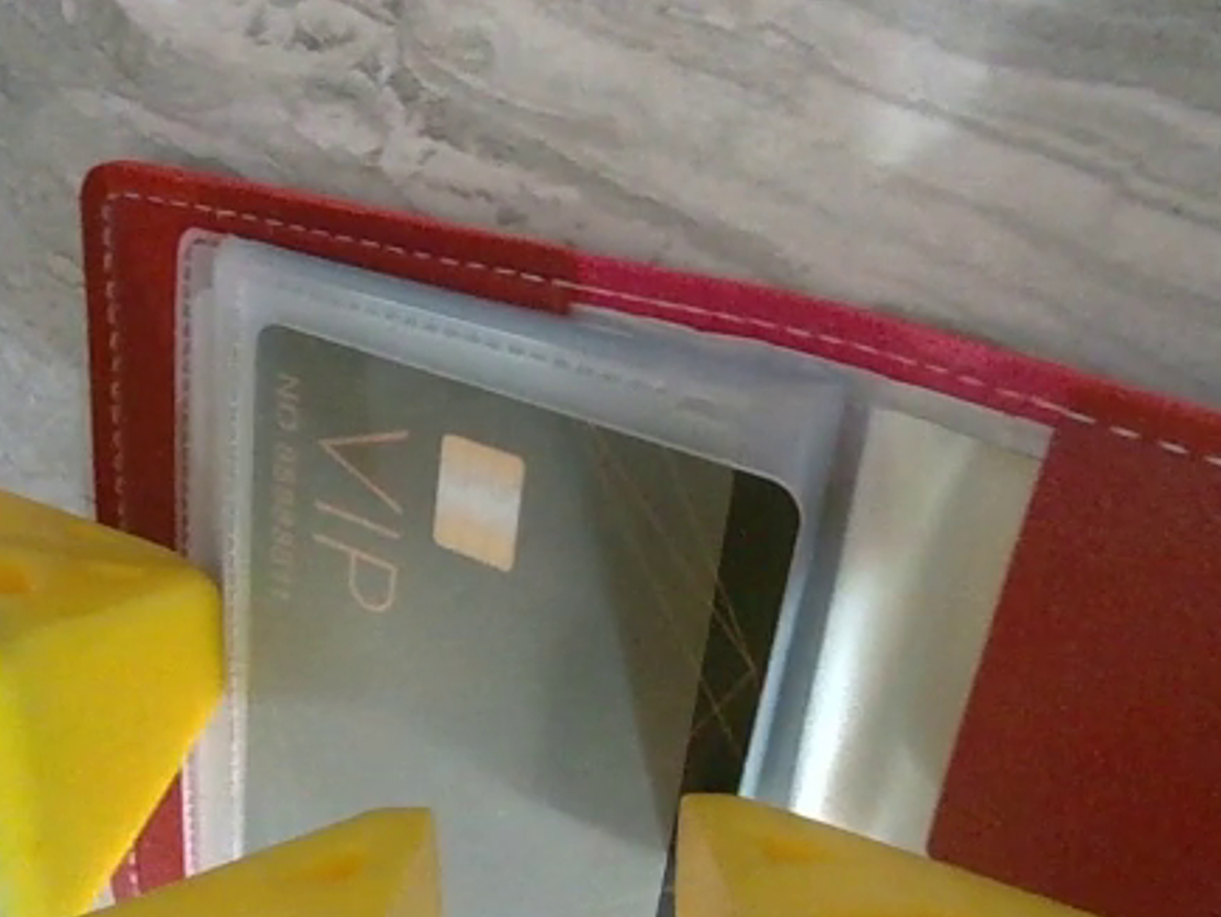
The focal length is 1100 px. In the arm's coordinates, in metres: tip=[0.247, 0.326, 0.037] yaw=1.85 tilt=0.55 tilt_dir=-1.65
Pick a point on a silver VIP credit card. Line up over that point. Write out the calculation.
Silver VIP credit card: at (488, 662)
Where the gripper would land: (608, 798)
Error right in the picture ≈ -0.012 m
Error up in the picture ≈ 0.012 m
Picture right, in the arm's axes = (cos(yaw), sin(yaw)) = (cos(1.85), sin(1.85)) = (-0.276, 0.961)
Picture up, in the arm's axes = (-sin(yaw), cos(yaw)) = (-0.961, -0.276)
Move = error right · picture right + error up · picture up = -0.012 · (-0.276, 0.961) + 0.012 · (-0.961, -0.276) = (-0.008, -0.015) m
Goal = tip + move = (0.247, 0.326) + (-0.008, -0.015) = (0.239, 0.311) m
Distance to move = √((-0.008)² + (-0.015)²) = 0.017 m
Lined up already (within 0.02 m)? 0.017 < 0.02, so yes
